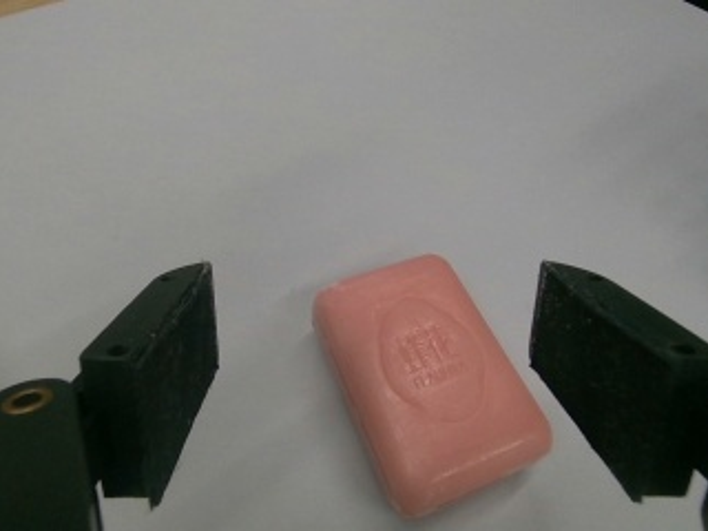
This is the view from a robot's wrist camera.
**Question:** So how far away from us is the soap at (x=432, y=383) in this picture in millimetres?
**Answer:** Its depth is about 149 millimeters.

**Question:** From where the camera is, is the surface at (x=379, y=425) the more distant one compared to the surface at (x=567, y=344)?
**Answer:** yep

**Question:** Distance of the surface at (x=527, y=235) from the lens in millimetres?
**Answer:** It's 222 millimeters away.

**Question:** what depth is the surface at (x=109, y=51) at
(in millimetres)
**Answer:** Close to 272 millimeters.

